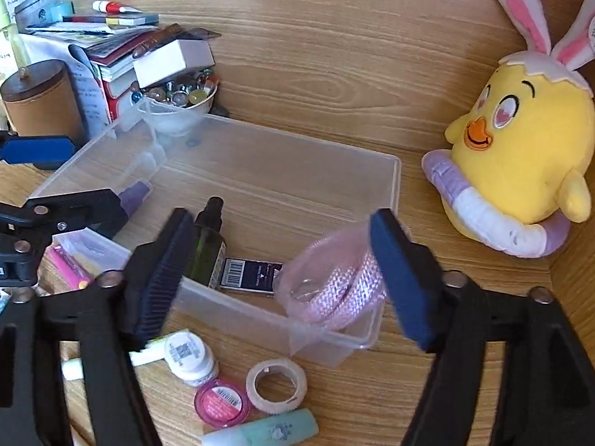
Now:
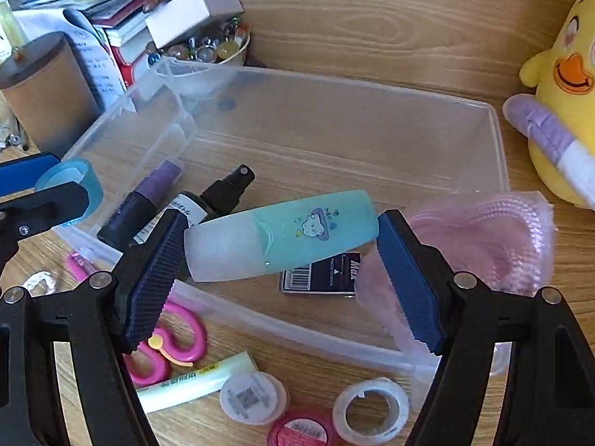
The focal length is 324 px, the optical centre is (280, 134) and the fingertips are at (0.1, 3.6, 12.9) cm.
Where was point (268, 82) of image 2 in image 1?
[227, 128]
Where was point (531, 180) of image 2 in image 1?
[437, 220]
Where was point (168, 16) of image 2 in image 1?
[152, 63]
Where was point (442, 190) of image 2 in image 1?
[350, 222]
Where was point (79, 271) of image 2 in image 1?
[61, 263]
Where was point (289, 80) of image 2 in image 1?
[244, 128]
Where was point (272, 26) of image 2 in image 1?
[237, 80]
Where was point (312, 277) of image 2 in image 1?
[243, 278]
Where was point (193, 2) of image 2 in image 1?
[173, 55]
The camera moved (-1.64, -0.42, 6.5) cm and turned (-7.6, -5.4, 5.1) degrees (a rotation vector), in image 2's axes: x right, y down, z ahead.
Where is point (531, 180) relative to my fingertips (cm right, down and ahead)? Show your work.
Same point in image 1: (437, 220)
Lens distortion: too large to triangulate
Depth ~ 21.4 cm
Right of the camera ~ 21.6 cm
Down from the camera ~ 4.0 cm
Offset = (right, down, depth) - fingertips = (21.6, 4.0, 21.4) - (0.1, 3.6, 12.9) = (21.5, 0.4, 8.5) cm
Is that point where the fingertips would close? no
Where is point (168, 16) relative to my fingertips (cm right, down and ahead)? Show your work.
Same point in image 1: (152, 63)
Lens distortion: too large to triangulate
Depth ~ 28.0 cm
Right of the camera ~ -10.6 cm
Down from the camera ~ -11.2 cm
Offset = (right, down, depth) - fingertips = (-10.6, -11.2, 28.0) - (0.1, 3.6, 12.9) = (-10.7, -14.8, 15.1) cm
Is that point where the fingertips would close? no
